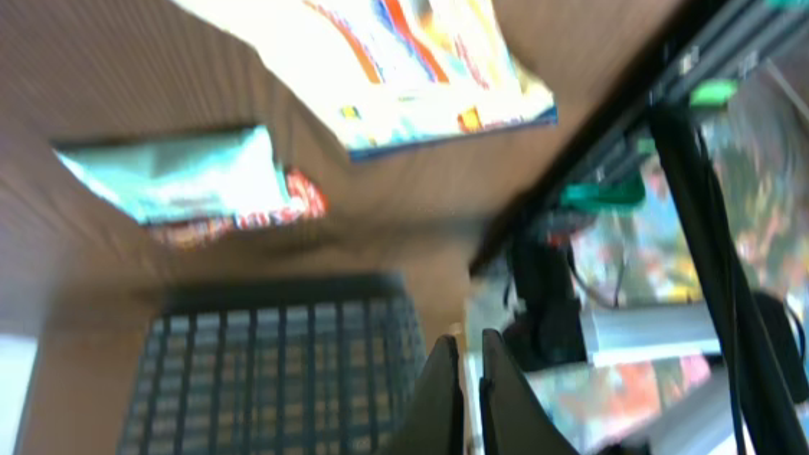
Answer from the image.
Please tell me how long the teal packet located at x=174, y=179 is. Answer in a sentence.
From one end to the other, the teal packet located at x=174, y=179 is roughly 12.3 cm.
